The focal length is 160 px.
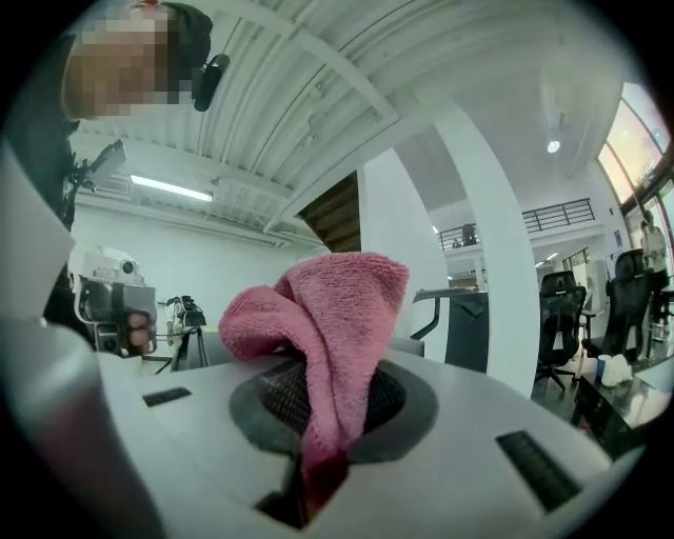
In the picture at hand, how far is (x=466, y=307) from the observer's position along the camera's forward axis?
2.921ft

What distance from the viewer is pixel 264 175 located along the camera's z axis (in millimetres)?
1922

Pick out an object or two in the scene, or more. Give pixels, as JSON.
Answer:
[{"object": "cloth", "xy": [326, 315]}]

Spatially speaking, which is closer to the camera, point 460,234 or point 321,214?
point 321,214

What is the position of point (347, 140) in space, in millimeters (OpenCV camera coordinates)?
(122, -1332, 1427)

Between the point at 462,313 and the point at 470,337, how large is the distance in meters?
0.175

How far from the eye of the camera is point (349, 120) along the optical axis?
1221 mm

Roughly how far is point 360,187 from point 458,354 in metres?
1.659

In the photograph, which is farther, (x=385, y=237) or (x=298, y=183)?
(x=298, y=183)

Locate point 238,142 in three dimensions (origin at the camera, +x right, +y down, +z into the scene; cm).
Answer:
(-107.1, -136.7, 133.1)

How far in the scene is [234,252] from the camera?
116.34 inches

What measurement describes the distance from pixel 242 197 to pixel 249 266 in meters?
1.454

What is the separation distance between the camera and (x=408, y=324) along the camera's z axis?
4.218 ft

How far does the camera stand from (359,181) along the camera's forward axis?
1.524m

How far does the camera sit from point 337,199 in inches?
86.77

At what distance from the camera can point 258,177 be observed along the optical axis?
189.4 cm

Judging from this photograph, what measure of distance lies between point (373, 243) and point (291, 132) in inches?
56.50
